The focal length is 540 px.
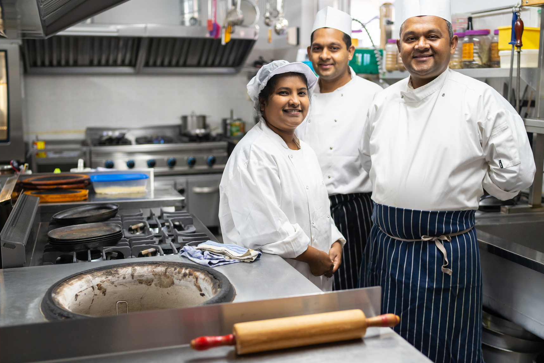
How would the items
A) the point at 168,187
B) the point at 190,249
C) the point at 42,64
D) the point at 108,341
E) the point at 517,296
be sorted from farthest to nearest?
the point at 42,64
the point at 168,187
the point at 517,296
the point at 190,249
the point at 108,341

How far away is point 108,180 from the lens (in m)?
2.96

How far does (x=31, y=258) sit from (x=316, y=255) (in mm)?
993

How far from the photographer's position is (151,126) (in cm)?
561

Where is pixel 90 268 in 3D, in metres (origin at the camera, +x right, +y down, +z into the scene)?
(-0.49, 0.23, 1.47)

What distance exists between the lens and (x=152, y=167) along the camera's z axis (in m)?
4.94

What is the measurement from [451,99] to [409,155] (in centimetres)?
26

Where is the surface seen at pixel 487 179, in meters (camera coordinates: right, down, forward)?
(0.82, -0.01, 2.01)

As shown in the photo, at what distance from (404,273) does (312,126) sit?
2.81 feet

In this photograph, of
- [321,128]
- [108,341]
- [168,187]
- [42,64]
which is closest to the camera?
[108,341]

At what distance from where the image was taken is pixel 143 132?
560cm

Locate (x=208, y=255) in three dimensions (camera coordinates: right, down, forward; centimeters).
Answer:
(-18, 21, 156)

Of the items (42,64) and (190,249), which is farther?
(42,64)

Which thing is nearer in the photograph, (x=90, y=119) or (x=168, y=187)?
(x=168, y=187)

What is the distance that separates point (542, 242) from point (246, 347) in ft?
6.54

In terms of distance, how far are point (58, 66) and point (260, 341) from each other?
16.1ft

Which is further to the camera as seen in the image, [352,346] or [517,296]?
[517,296]

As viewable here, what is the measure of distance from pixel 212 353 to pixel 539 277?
1.51 metres

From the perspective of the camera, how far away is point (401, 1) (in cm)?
364

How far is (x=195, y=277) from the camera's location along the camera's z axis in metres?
1.45

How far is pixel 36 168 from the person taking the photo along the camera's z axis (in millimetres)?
4741

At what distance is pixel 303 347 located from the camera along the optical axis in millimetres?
1061

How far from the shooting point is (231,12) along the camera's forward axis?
489cm
